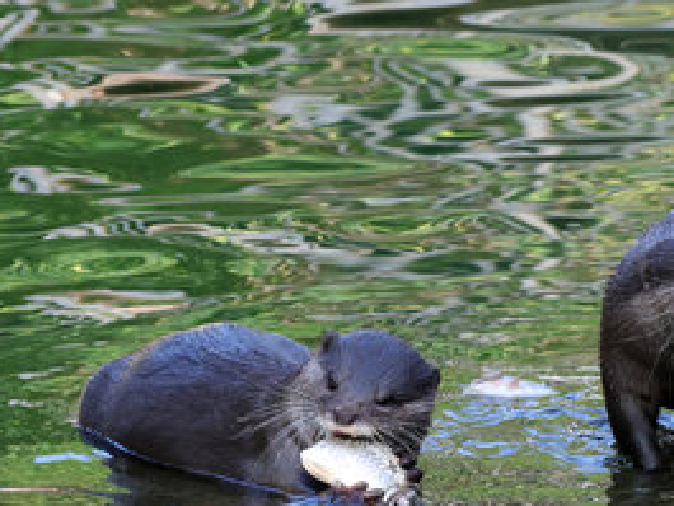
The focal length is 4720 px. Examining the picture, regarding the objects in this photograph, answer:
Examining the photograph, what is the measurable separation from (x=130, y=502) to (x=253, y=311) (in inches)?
104

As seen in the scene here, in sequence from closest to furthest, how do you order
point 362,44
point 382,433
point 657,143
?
1. point 382,433
2. point 657,143
3. point 362,44

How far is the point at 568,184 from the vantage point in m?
16.7

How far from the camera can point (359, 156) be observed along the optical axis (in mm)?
17754

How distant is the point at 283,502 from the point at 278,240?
13.3 ft

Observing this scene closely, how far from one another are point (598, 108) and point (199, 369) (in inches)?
261

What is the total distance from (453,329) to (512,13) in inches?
327

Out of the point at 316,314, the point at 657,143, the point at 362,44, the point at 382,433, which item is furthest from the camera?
the point at 362,44

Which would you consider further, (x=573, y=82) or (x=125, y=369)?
(x=573, y=82)

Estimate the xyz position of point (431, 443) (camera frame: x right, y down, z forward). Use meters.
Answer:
(0.24, 0.49, 12.13)

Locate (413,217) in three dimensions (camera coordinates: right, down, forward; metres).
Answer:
(0.26, -0.12, 16.14)

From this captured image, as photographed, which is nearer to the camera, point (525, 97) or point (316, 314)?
point (316, 314)

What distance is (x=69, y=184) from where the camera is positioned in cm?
1731

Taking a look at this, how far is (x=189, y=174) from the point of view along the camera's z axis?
1751 cm

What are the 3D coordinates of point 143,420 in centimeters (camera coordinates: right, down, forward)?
(-50, 44, 1233)

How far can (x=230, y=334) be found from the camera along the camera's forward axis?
12.7 m

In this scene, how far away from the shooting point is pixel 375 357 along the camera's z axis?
11.5 metres

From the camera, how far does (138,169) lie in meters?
17.8

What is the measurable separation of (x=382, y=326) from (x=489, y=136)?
457cm

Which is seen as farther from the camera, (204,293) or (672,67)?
(672,67)

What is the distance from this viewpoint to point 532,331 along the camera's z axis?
536 inches

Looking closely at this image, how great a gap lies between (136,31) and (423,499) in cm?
1037

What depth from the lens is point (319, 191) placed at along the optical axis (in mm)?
16902
